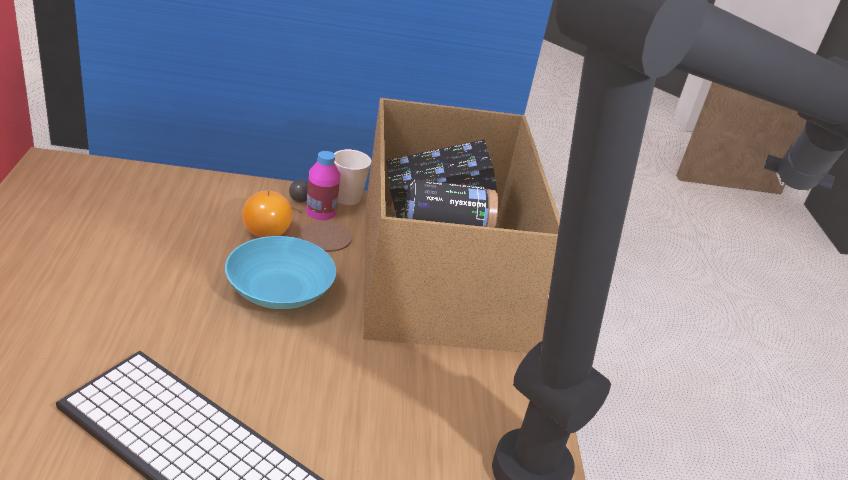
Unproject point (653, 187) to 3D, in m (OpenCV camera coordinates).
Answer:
(0.910, -0.208, 3.161)

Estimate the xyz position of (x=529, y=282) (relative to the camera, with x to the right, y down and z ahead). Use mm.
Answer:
(153, 61, 1153)

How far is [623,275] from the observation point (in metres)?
2.624

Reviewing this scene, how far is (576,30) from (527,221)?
27.47 inches

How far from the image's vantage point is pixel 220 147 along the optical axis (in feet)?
6.113

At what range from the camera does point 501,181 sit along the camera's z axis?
4.891ft

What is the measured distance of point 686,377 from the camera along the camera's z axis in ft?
7.399

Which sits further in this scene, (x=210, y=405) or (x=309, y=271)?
(x=309, y=271)

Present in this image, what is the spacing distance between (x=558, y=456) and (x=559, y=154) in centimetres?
239.8

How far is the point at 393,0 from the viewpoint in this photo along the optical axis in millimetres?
1667

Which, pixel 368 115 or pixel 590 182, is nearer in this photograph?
pixel 590 182

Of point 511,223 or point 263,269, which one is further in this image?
point 511,223

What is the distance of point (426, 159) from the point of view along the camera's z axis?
1338 millimetres

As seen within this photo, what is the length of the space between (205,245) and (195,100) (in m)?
0.586

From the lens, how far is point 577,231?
74.8 centimetres

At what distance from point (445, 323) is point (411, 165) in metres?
0.291

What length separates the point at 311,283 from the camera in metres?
1.280
